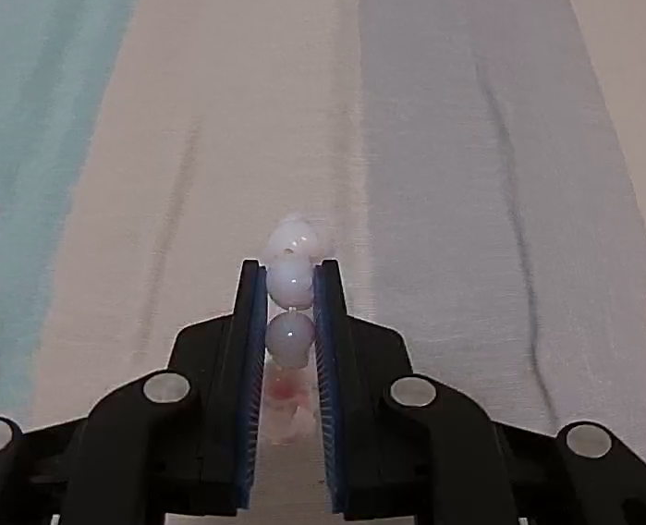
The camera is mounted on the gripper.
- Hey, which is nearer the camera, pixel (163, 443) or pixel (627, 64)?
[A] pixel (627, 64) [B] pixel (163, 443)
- [B]
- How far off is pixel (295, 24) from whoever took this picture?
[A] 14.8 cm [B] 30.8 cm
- [B]
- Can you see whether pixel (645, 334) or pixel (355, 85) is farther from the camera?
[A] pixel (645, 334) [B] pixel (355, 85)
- [B]
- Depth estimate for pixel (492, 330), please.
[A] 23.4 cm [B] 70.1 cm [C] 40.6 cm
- [A]
